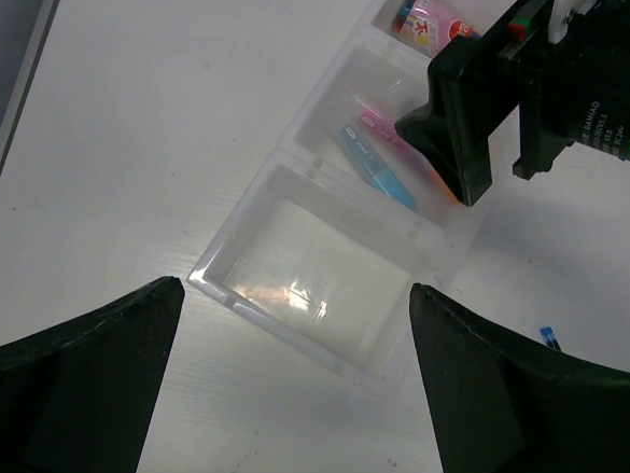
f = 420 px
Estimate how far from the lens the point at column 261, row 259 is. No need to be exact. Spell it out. thirty-seven centimetres
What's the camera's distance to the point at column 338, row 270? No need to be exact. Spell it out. thirty-eight centimetres
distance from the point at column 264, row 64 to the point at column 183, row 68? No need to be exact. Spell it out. eight centimetres
